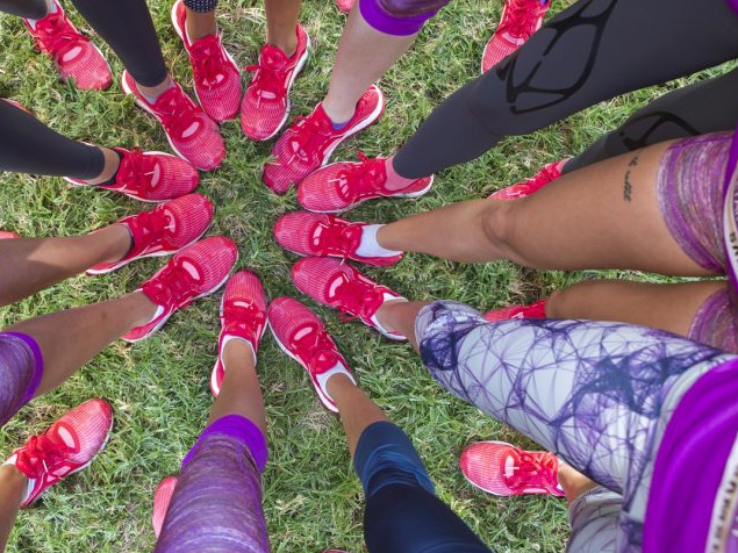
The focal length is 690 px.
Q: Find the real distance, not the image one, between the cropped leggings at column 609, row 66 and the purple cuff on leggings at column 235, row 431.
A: ~66.1 cm.
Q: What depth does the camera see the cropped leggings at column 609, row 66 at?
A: ~78.7 cm.
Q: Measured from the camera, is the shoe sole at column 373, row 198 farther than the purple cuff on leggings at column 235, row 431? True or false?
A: True.
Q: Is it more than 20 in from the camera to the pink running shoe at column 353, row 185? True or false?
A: True.
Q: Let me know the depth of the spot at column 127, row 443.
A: ~126.5 cm.
